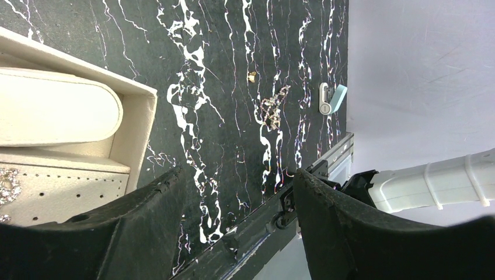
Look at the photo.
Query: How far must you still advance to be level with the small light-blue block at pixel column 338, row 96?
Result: approximately 31.8 centimetres
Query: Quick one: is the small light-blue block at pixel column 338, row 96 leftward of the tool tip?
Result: no
